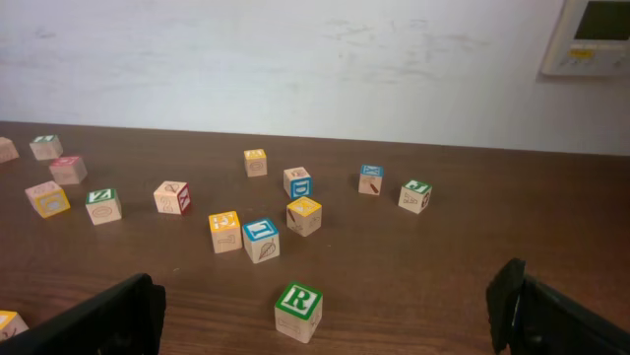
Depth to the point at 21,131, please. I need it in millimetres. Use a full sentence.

The point at 21,131 has a depth from the camera of 621 mm.

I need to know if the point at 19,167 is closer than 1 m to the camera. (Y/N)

Y

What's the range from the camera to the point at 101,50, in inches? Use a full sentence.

The camera sees the point at 101,50 at a depth of 22.8 in.

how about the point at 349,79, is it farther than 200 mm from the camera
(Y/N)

Y

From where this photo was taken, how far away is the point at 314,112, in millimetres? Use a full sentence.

Looking through the camera, the point at 314,112 is about 606 mm away.

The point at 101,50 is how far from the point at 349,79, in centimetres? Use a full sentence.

Measured in 3D, the distance from the point at 349,79 to the point at 101,50 is 45.5 cm.

